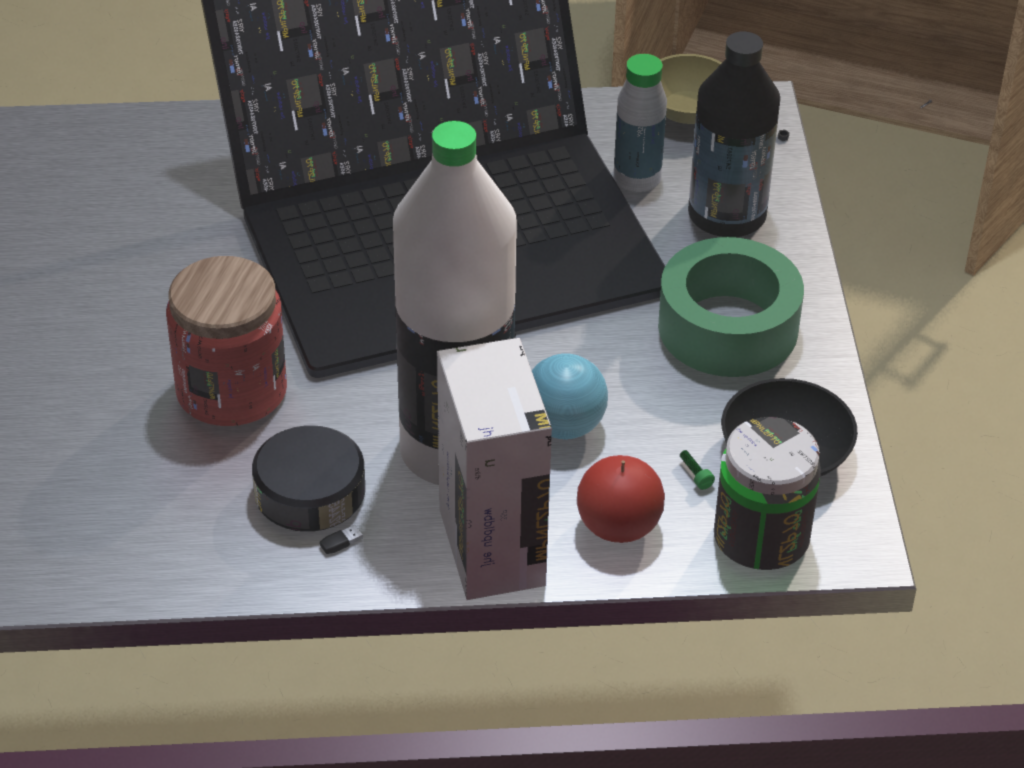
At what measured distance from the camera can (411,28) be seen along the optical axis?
6.683 ft

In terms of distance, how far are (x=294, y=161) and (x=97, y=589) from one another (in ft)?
1.519

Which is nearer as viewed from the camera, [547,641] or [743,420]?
[743,420]

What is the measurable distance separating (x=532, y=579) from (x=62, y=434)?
0.398 metres

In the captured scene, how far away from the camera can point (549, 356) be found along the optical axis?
1924 millimetres

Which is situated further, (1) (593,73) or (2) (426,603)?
(1) (593,73)

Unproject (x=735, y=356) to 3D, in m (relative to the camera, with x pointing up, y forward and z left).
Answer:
(0.022, 1.893, -0.178)

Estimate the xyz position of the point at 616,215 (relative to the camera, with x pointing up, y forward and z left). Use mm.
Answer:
(144, 2029, -89)

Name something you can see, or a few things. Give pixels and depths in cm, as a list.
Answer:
- ball [571,394]: 181.2 cm

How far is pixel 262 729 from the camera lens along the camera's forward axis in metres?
2.637

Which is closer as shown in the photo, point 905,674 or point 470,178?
point 470,178

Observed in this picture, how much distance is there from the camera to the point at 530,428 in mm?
1631

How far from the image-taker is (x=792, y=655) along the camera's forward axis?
2.720 meters

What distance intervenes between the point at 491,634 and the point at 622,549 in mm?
977

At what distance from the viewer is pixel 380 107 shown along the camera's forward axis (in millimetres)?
2045

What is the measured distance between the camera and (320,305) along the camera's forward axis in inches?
76.60

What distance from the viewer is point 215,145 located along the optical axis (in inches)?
82.98

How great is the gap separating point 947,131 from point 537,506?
185.3 cm
